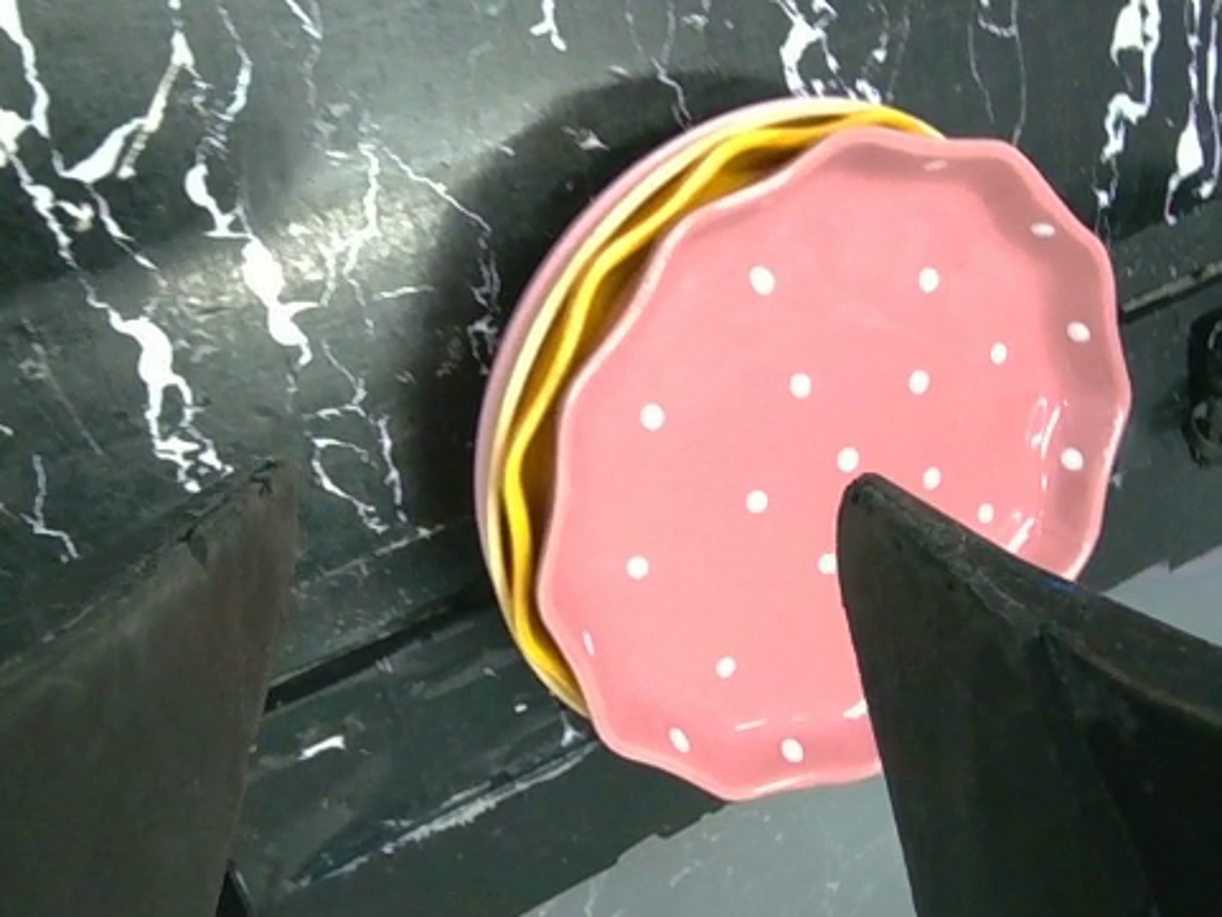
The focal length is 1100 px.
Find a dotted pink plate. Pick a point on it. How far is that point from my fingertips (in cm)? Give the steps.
Where the fingertips would meet: at (562, 492), depth ≈ 14.9 cm
Dotted pink plate: at (865, 331), depth ≈ 30.6 cm
Forward = object depth - fingertip depth = 30.6 - 14.9 = 15.7 cm
Right of the fingertips ≈ 8.2 cm
Down from the fingertips ≈ -2.6 cm
Distance = √(forward² + right² + down²) = √(15.7² + 8.2² + (-2.6)²) = 17.9 cm
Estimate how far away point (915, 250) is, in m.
0.303
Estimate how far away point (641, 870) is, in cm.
39.9
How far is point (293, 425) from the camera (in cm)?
29.7
